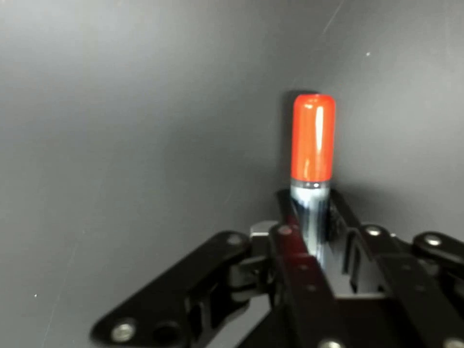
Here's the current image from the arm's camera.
Query: Is the breadth of the red cap smaller than 1.2 inches? Yes or no?
Result: yes
Query: The red cap — depth? Use inches. Round it.
Result: 6 inches
